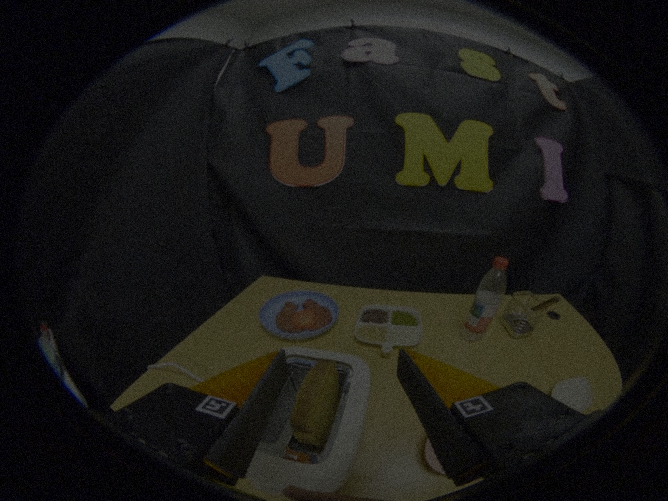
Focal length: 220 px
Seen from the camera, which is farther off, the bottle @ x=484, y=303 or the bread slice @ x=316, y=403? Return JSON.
{"estimate": "bottle"}
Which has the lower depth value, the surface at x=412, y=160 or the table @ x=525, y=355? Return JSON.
{"estimate": "table @ x=525, y=355"}
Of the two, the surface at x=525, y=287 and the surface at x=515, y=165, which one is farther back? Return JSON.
{"estimate": "surface at x=525, y=287"}
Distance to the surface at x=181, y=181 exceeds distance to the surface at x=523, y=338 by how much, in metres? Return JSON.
{"estimate_m": 0.234}
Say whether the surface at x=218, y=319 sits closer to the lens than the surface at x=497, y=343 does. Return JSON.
{"estimate": false}
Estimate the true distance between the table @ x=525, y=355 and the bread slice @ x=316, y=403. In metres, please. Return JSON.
{"estimate_m": 0.530}
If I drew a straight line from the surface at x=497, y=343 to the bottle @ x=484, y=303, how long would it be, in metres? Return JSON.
{"estimate_m": 0.154}
